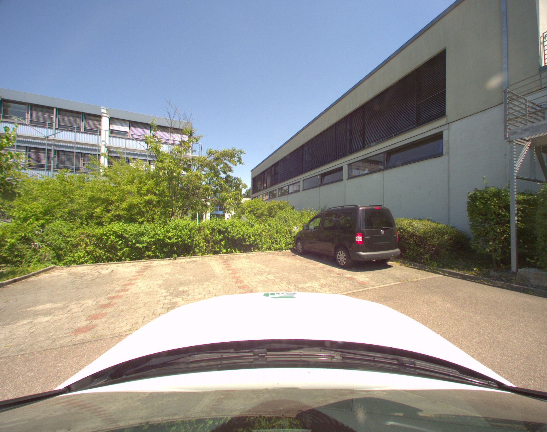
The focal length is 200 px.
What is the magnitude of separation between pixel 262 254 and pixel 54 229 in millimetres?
7036

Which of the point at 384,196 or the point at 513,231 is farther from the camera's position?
the point at 384,196

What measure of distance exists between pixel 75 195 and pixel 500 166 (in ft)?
49.3

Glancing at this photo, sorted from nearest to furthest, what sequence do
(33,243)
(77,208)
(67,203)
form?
(33,243) < (77,208) < (67,203)

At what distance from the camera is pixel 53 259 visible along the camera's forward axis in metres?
6.38

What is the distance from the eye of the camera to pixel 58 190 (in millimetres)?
7999

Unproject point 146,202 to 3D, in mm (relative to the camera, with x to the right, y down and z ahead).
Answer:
(-5231, -474, 8158)

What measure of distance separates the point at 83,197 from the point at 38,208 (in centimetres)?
131

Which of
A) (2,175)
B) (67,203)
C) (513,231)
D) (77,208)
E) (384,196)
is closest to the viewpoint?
(2,175)

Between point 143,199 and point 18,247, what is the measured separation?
138 inches

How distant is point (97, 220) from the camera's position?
742 centimetres

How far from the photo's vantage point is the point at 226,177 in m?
12.2

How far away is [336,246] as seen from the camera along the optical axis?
6.53 m

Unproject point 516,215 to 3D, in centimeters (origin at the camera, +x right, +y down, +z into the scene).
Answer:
(586, 1, 502)

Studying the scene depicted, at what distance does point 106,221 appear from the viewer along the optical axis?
7.52 meters

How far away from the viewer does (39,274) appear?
553cm

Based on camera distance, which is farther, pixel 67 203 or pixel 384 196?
pixel 384 196

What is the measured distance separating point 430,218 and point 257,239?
23.7ft

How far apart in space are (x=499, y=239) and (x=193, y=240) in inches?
368

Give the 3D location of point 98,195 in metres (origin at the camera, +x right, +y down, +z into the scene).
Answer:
(-6.59, -0.71, 7.56)

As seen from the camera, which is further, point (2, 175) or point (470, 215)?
point (470, 215)

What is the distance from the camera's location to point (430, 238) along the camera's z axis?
632 centimetres

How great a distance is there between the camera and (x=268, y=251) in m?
8.86
